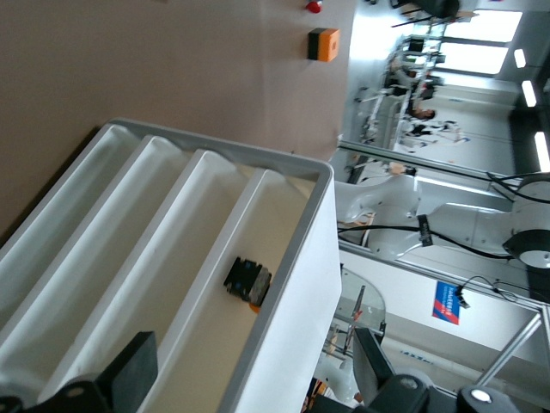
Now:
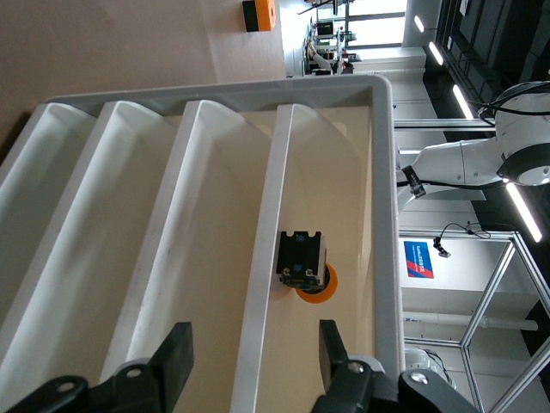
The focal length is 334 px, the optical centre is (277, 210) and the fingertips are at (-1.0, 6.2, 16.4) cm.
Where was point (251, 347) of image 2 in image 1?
[179, 323]
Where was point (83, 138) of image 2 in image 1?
[129, 152]
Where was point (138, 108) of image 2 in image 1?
[167, 143]
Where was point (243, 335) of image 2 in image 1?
[177, 315]
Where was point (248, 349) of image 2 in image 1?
[176, 324]
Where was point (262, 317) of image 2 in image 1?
[191, 307]
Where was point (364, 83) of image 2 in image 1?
[316, 168]
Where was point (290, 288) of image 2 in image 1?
[236, 297]
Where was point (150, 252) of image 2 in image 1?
[139, 250]
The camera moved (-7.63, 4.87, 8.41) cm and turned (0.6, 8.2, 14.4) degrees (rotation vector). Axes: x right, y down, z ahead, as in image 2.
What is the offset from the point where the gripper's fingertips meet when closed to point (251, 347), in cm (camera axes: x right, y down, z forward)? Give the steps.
In image 1: (179, 323)
Lens distortion: small
With the camera's turn undone = (179, 323) rotated by (-0.6, -8.2, -14.4) degrees = (159, 361)
Disparity in x = 159 - 251 = -92 px
Pixels from centre = 159 - 277 = -118 px
Depth = (focal length * move right - pixels from centre * move ahead) / disparity = (334 * (-7.63) - (-118) * 8.41) / (-92) = (-2548.42 - (-992.38)) / (-92) = -1556.04 / (-92) = 16.9 cm
Right of the camera = (x - centre x) * depth / focal length = (251 - 277) * 16.9 / 334 = -1.3 cm
Down from the camera = (y - centre y) * depth / focal length = (347 - 210) * 16.9 / 334 = 6.9 cm
From the fingertips = (right, down, depth) - fingertips = (-1.3, 6.9, 16.9) - (-1.0, 6.2, 16.4) = (-0.3, 0.7, 0.5) cm
Between the fingers? maybe
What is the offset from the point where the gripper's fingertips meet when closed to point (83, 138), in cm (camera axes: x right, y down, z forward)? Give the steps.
In image 1: (129, 152)
Lens distortion: small
With the camera's turn undone = (129, 152) rotated by (-0.6, -8.2, -14.4) degrees = (58, 199)
Disparity in y = 199 - 138 = 61 px
Pixels from centre = 199 - 210 = -11 px
Depth = (focal length * move down - pixels from centre * move ahead) / disparity = (334 * 4.87 - (-11) * 8.41) / 61 = (1626.58 - (-92.51)) / 61 = 1719.09 / 61 = 28.2 cm
Right of the camera = (x - centre x) * depth / focal length = (83 - 277) * 28.2 / 334 = -16.4 cm
Down from the camera = (y - centre y) * depth / focal length = (138 - 210) * 28.2 / 334 = -6.1 cm
From the fingertips = (right, down, depth) - fingertips = (-16.4, -6.1, 28.2) - (-1.0, 6.2, 16.4) = (-15.4, -12.3, 11.8) cm
Between the fingers? no
